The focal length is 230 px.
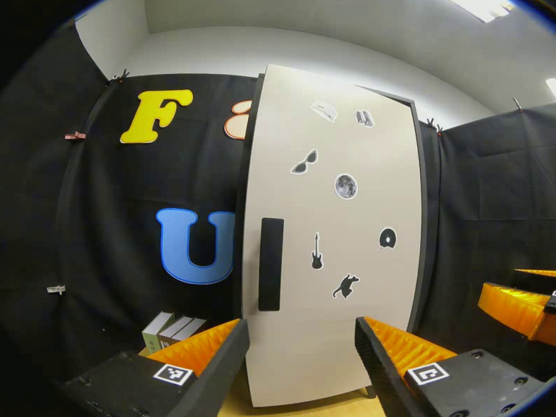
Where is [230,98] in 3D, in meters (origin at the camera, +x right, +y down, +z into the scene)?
(-0.222, -0.554, 0.885)

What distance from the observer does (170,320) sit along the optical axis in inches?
20.03

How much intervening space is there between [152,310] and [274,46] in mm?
1628

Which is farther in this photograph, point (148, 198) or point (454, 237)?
point (454, 237)

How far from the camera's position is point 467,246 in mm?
887

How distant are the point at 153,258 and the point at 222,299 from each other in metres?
0.307

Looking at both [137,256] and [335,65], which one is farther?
[335,65]

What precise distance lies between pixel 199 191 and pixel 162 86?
25.03 inches

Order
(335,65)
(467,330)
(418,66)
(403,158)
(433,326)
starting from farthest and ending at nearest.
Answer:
(418,66), (335,65), (433,326), (467,330), (403,158)

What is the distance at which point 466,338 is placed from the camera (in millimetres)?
673

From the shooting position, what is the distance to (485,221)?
31.61 inches

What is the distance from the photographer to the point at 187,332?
43.2 cm

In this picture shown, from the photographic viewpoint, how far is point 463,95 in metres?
1.630

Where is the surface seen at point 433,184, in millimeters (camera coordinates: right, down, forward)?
(893, -167, 1080)

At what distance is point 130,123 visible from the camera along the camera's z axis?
2.471ft

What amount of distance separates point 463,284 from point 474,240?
11.07 inches

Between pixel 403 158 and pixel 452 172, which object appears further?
pixel 452 172

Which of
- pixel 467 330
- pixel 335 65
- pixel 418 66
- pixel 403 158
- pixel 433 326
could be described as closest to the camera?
pixel 403 158

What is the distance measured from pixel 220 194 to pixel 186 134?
0.322 m

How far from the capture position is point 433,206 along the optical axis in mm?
1064

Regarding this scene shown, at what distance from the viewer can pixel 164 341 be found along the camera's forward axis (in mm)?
386

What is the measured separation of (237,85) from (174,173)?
0.550m

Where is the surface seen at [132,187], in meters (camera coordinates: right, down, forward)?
(-0.563, -0.095, 0.734)
